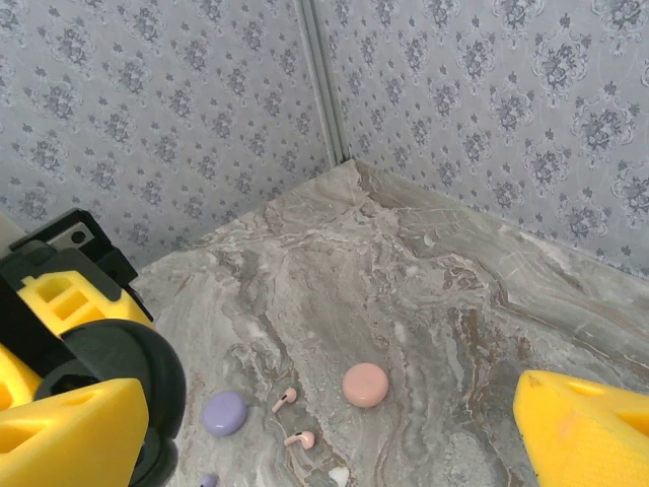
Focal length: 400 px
- If the lilac disc at <224, 414> is handed over to where the pink disc at <366, 384> sits, which way does it travel in the image, right or left? Format: JSON
- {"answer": "right"}
- If you're looking at the pink disc at <366, 384> in the image and want to look at the lilac disc at <224, 414> next, which way do you shift your gaze, left or right? Format: JSON
- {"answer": "left"}
